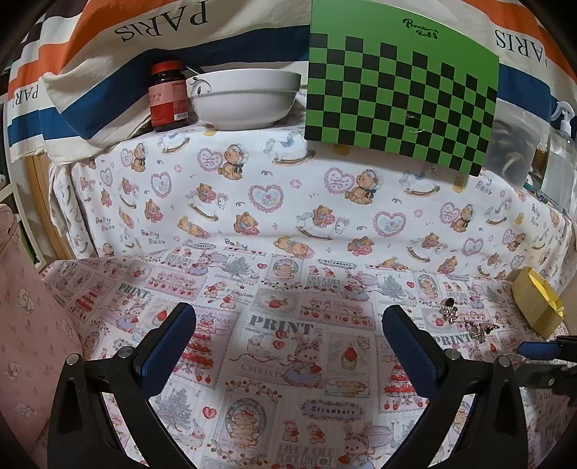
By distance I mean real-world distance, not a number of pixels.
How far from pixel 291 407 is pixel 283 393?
0.041ft

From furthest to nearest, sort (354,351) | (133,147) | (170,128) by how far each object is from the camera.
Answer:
(170,128) > (133,147) > (354,351)

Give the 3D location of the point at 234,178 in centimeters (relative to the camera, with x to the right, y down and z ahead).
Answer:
(-5.3, -6.3, 21.6)

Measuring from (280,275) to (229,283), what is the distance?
54mm

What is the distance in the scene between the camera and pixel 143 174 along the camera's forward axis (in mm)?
224

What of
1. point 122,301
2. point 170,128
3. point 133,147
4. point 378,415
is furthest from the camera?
point 170,128

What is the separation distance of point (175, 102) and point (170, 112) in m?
0.014

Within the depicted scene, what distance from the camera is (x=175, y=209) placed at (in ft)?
0.810

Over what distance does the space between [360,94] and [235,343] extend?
21.5 centimetres

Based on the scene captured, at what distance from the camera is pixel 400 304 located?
0.201m

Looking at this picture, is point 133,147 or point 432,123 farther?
point 133,147

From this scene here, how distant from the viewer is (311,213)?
0.223 m

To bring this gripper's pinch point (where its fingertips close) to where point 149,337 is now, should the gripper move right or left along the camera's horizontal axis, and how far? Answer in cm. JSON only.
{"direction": "left", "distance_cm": 5.6}

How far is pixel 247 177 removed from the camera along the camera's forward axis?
21.2 centimetres

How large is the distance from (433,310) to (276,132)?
0.243m

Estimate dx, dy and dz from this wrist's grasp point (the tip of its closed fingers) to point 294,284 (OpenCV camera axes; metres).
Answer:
(0.008, 0.009, 0.091)

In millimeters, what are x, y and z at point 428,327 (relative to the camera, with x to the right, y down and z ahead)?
(141, 87, 176)

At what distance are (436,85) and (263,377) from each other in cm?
25.9

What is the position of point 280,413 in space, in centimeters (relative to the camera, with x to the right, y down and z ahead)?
(-0.5, 11.6, 11.6)

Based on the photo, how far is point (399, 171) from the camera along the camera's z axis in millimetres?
182

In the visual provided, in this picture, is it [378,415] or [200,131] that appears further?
[200,131]

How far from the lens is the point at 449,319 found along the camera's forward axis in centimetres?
18.1

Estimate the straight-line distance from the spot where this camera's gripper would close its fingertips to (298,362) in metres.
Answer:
0.061

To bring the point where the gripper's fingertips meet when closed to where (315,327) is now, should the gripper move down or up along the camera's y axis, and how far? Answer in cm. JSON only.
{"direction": "down", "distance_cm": 3.9}

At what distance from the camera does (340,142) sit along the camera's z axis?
16.0 centimetres

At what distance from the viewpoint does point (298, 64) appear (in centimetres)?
24.4

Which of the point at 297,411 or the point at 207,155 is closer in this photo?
the point at 297,411
